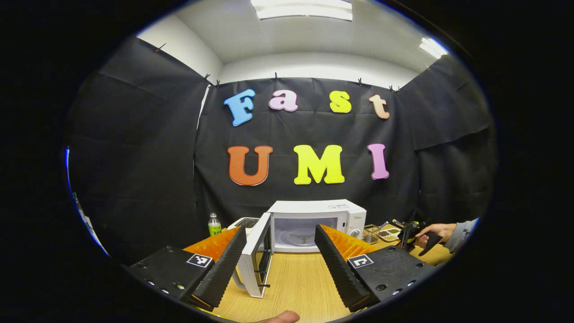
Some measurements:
Depth estimate for the point at 237,88, please. Give it in cm. Answer: About 103.0cm.
What's the as-the-crow-flies distance from the point at 308,95 to the point at 237,88 (cm)? Answer: About 60.5cm.
What's the z-distance of the point at 228,139 from the camera (cm)? Answer: About 96.4cm.
